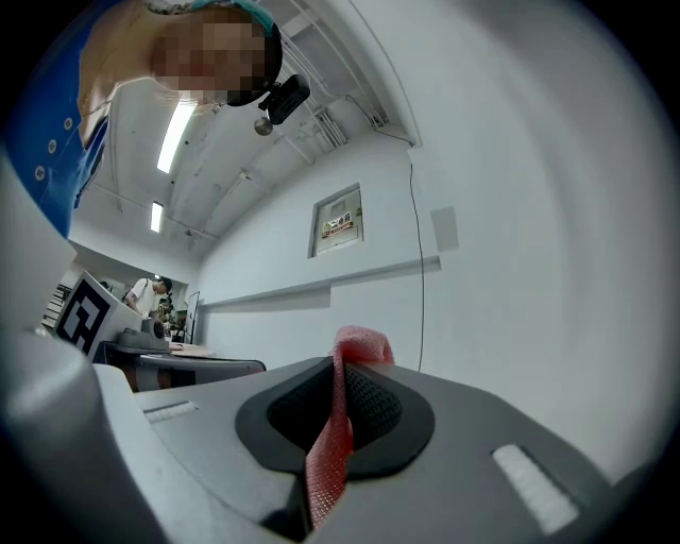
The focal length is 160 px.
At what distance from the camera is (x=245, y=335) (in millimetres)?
1643

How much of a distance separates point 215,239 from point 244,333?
292.7 centimetres

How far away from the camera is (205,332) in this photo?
2.570 m

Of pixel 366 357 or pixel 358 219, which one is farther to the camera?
pixel 358 219

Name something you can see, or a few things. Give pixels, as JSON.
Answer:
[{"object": "cloth", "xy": [337, 425]}]

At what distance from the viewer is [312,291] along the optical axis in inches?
49.15

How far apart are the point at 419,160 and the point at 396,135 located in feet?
2.043

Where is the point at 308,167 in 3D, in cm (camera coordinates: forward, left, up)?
(169.6, 36.2, 131.3)

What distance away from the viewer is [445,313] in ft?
2.033

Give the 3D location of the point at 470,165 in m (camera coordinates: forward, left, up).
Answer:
(0.275, -0.317, 0.268)

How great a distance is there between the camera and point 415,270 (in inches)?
30.00

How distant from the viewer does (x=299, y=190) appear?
1.620 m

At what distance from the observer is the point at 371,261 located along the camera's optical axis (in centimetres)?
86.7

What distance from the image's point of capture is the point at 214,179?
198.8 centimetres

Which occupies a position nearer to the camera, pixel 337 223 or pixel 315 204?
pixel 337 223

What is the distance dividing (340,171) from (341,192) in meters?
0.286

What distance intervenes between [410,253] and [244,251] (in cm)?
204.3

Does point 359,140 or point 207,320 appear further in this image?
point 207,320
